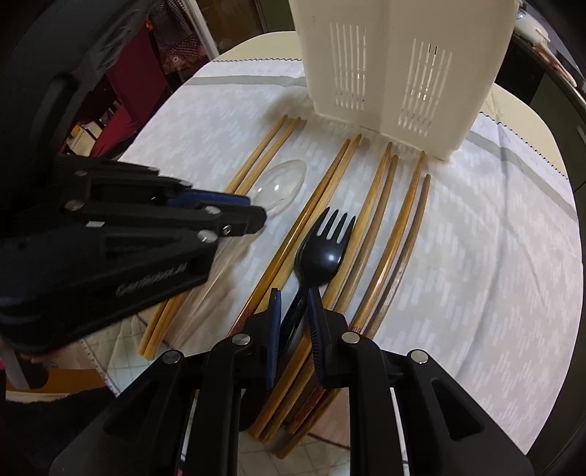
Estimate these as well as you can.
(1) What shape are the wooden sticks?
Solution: They are long, thin and straight.
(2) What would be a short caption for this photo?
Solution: Robot gripper over utensils and wooden sticks
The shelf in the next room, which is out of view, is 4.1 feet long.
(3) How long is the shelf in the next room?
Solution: 4.1 feet
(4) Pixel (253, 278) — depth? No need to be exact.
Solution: I'd say 148 mm.
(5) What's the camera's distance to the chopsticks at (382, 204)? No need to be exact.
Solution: Somewhere near 146 mm.
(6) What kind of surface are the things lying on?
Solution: A table with a whitish cover
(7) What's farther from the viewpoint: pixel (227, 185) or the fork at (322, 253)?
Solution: The more distant is pixel (227, 185).
